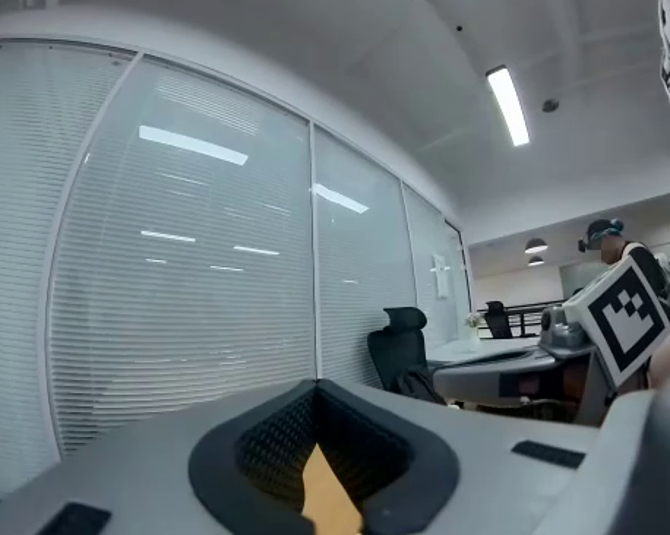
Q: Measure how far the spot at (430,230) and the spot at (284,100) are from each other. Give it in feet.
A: 6.2
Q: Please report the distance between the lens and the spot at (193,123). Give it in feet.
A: 2.6
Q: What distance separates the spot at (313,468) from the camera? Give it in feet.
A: 1.3
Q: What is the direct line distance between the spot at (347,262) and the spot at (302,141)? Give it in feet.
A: 2.6
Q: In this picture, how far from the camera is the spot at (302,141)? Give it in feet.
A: 4.1
